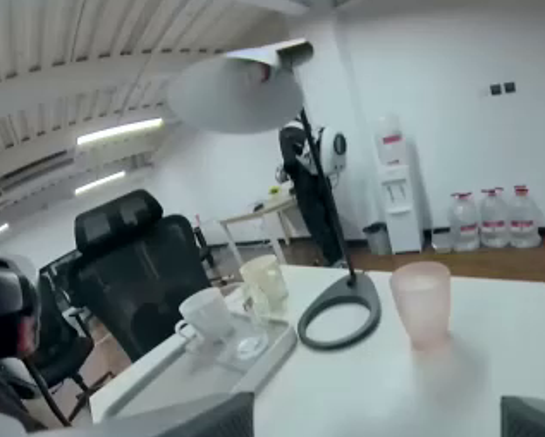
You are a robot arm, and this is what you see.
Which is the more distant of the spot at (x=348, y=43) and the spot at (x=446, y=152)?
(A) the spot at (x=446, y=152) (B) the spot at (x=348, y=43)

B

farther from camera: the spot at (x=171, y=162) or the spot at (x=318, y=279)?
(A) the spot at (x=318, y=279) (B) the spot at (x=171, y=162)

B

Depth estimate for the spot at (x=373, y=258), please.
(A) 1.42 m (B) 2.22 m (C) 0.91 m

B

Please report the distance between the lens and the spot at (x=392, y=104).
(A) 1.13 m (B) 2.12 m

B

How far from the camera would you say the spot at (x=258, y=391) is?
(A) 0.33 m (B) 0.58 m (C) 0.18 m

A

